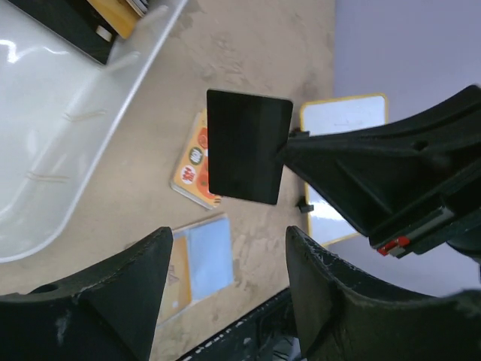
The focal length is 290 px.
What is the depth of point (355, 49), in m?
0.749
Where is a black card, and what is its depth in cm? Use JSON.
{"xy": [248, 147], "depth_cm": 19.4}
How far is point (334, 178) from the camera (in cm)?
18.9
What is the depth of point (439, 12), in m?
0.639
